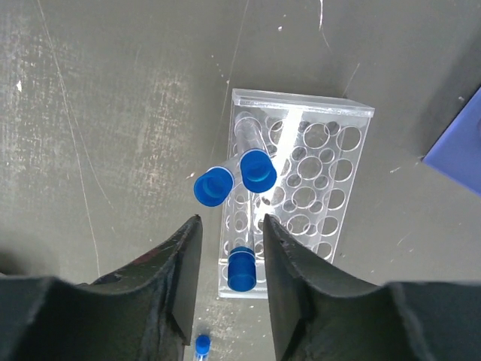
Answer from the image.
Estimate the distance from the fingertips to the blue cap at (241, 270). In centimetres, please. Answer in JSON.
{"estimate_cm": 3.1}
